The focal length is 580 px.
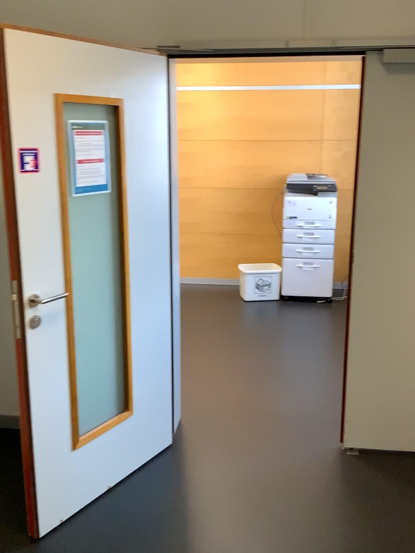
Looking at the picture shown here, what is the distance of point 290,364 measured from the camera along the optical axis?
167 inches

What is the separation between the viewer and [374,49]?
262 cm

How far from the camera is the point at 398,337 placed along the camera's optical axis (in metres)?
2.94

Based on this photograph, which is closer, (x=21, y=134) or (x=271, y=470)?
(x=21, y=134)

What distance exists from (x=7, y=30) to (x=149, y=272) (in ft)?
4.09

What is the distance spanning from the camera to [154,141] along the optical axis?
270 cm

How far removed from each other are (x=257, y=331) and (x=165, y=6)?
115 inches

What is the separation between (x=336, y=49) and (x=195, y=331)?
2.82m

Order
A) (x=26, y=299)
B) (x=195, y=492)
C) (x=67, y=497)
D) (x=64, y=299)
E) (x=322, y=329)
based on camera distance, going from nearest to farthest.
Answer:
(x=26, y=299) < (x=64, y=299) < (x=67, y=497) < (x=195, y=492) < (x=322, y=329)

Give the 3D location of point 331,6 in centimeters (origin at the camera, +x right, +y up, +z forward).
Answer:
(57, 124, 261)

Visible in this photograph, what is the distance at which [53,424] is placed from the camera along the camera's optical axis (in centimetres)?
240

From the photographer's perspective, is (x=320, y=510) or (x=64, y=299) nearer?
(x=64, y=299)

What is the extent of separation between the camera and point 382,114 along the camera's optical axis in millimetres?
2685

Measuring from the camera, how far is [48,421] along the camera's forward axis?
2.38 m

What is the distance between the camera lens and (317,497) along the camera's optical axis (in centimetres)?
269

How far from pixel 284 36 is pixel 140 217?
1078 millimetres

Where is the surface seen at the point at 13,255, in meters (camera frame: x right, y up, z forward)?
(-0.72, 0.08, 2.14)

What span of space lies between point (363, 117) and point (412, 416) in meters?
1.54

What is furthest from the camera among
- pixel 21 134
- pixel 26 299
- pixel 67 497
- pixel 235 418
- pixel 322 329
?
pixel 322 329

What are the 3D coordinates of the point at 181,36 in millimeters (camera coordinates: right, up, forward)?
(-123, 1138, 2701)

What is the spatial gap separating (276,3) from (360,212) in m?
1.06

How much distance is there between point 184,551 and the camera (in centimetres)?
235

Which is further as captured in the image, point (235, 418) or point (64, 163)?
point (235, 418)
